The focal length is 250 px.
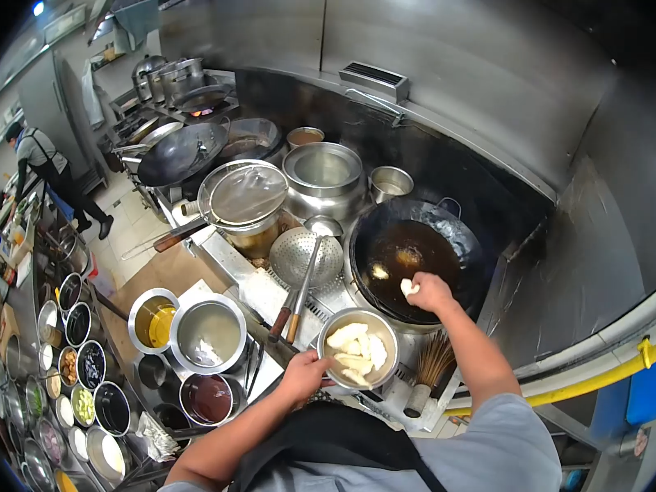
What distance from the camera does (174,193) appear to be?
86.3 centimetres

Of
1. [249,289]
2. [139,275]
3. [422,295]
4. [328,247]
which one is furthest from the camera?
[139,275]

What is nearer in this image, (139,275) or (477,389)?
(477,389)

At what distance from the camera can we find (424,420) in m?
0.53

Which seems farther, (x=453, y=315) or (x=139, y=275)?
(x=139, y=275)

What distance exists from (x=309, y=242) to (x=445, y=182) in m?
0.56

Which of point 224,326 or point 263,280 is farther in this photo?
point 224,326

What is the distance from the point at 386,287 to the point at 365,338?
0.23 m

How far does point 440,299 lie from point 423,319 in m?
0.19

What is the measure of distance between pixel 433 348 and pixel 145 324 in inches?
41.95

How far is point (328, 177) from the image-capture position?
1.05 m

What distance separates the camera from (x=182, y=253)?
4.978 feet

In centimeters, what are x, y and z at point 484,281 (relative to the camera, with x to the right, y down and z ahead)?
(54.2, 11.9, 74.7)

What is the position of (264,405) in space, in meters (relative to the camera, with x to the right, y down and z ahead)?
(-0.099, 0.244, 0.323)

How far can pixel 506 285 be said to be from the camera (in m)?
0.75

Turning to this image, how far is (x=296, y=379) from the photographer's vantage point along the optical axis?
365 mm

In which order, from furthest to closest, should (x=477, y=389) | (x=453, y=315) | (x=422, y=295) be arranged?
(x=422, y=295) → (x=453, y=315) → (x=477, y=389)

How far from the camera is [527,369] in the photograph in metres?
0.37

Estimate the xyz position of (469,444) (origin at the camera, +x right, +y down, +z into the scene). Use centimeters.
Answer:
(15.3, 21.5, 17.7)

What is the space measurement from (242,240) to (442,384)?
2.560ft

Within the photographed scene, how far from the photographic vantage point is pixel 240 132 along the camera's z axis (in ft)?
4.07

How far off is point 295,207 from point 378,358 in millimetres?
666

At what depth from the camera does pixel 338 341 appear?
472 millimetres
